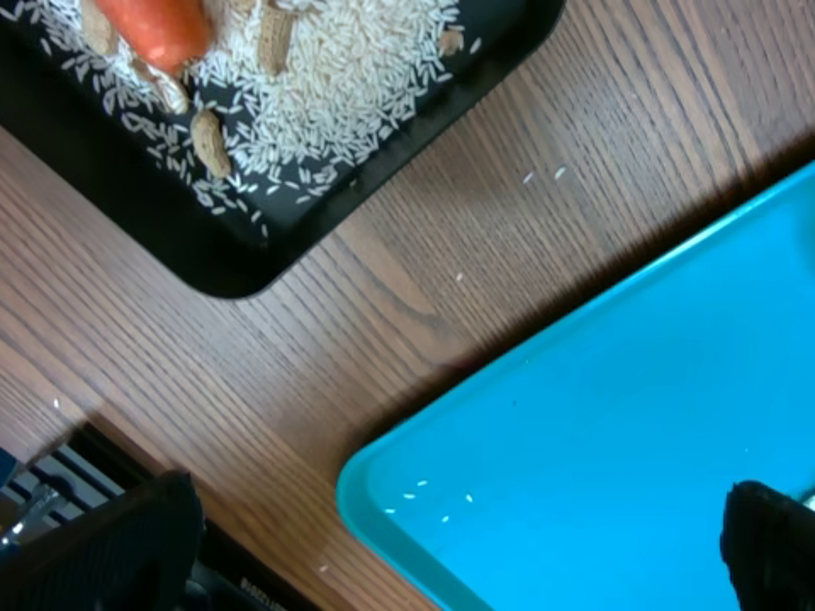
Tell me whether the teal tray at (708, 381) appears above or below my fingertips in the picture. Above
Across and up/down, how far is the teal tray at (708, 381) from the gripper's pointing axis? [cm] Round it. Right: 13cm; down: 9cm
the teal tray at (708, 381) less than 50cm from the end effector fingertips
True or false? True
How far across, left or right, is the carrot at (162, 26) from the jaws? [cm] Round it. Left: 10cm
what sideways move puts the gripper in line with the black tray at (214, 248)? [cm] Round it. Left: 11cm
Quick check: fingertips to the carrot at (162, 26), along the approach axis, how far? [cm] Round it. 14cm
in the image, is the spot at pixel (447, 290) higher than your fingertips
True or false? True
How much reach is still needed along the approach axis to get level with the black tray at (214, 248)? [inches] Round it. 6in
